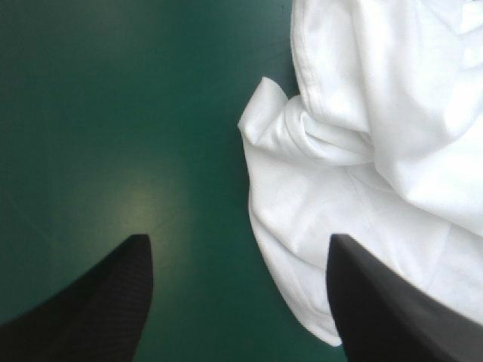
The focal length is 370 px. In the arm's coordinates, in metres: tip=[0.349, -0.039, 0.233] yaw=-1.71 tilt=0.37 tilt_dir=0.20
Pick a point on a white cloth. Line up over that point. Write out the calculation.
White cloth: pixel (398, 177)
Going straight down, the gripper lands at: (266, 204)
Error right in the image ≈ 0.080 m
Error up in the image ≈ 0.017 m
Image right, in the arm's axes = (cos(yaw), sin(yaw)) = (cos(-1.71), sin(-1.71)) = (-0.139, -0.990)
Image up, in the arm's axes = (-sin(yaw), cos(yaw)) = (0.990, -0.139)
Move = error right × image right + error up × image up = 0.080 × (-0.139, -0.990) + 0.017 × (0.990, -0.139) = (0.006, -0.082) m
Goal = tip + move = (0.349, -0.039) + (0.006, -0.082) = (0.355, -0.121) m
Distance to move = √(0.006² + (-0.082)²) = 0.082 m
Lined up before moving (within 0.02 m)? 0.082 ≥ 0.02, so no
